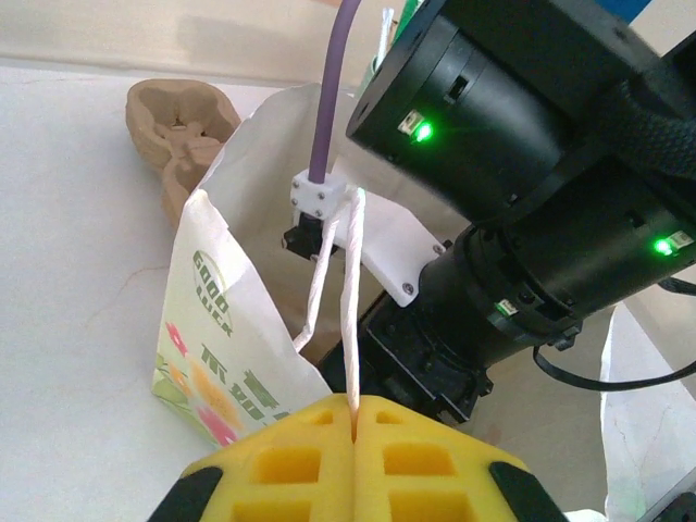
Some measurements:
Measured from the camera, the point at (406, 461) is 7 cm away.
From the camera's viewpoint, the farther of the point at (40, 277) and the point at (51, 141) is the point at (51, 141).
From the point at (505, 232) to the point at (406, 461) it is 11 cm.
The distance from the camera to the point at (660, 135) is 11 cm.
distance from the point at (40, 277) to the point at (519, 380) is roughly 40 cm
The estimated depth of the point at (519, 380) from the camera is 26 cm.
The range from the camera to the point at (613, 23) is 12 cm.
